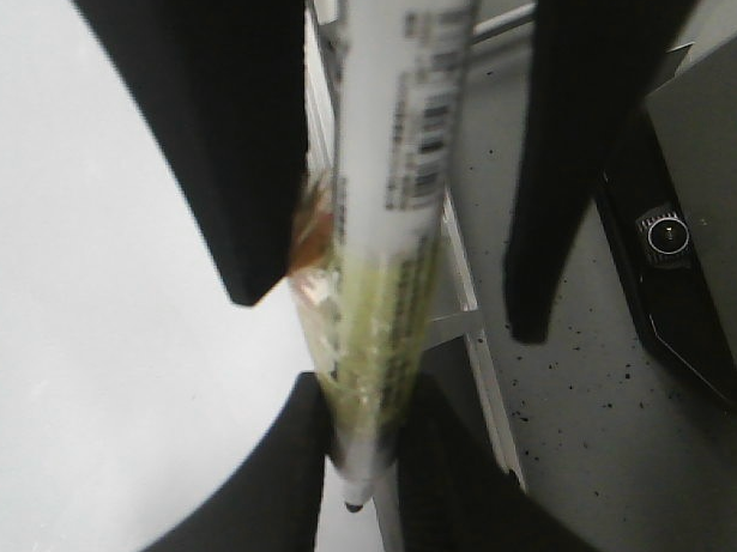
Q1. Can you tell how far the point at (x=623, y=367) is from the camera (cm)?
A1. 97.7 centimetres

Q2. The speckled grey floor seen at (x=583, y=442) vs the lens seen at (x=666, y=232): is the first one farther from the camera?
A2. yes

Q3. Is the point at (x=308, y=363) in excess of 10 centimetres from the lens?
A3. yes

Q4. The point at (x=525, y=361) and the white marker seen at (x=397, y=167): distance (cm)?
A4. 100.4 centimetres

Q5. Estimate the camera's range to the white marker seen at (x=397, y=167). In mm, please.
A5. 83 millimetres

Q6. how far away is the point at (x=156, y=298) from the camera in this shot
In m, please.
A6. 0.216 metres

